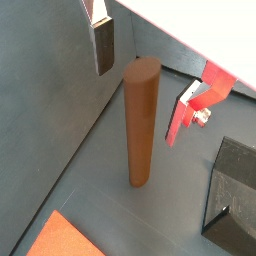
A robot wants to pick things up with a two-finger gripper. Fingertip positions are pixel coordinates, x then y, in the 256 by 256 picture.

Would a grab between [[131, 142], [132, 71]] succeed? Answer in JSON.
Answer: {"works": true}

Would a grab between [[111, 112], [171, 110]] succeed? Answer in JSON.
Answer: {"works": true}

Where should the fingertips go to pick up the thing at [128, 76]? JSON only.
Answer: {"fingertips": [[114, 103], [168, 105]]}

